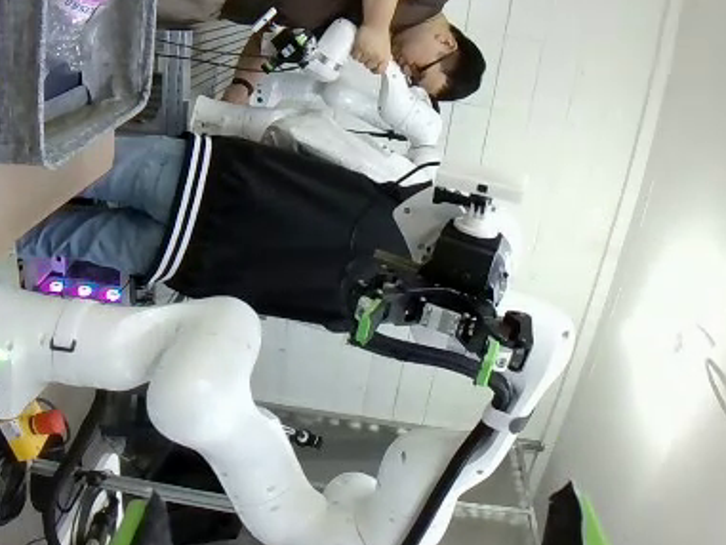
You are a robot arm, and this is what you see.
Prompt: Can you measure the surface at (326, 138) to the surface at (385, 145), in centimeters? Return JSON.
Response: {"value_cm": 19.9}

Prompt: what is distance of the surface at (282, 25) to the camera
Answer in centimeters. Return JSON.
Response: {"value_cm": 166.2}

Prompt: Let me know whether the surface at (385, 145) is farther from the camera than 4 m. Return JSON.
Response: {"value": false}

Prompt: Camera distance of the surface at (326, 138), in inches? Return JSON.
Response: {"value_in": 71.3}

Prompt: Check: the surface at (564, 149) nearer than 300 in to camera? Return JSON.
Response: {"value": true}

